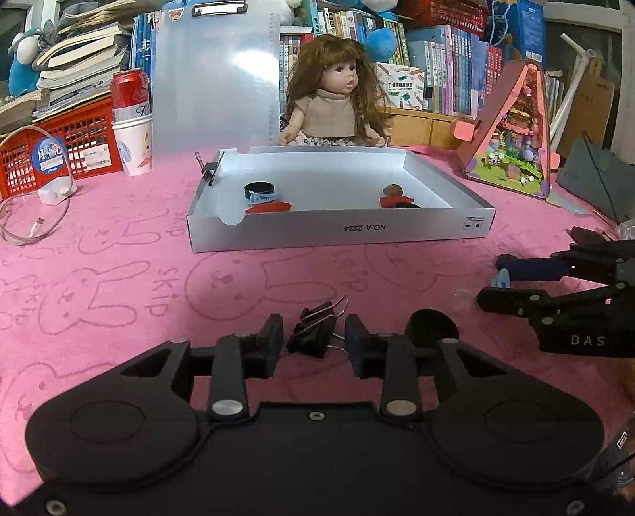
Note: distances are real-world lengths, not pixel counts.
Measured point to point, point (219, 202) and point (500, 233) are 32.8 centimeters apart.
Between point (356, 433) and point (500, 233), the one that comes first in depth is point (356, 433).
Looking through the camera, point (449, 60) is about 52.6 centimeters away.
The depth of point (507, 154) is 42.9 centimeters.
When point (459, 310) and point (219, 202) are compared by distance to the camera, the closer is point (459, 310).
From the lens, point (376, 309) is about 19.5 centimeters away.
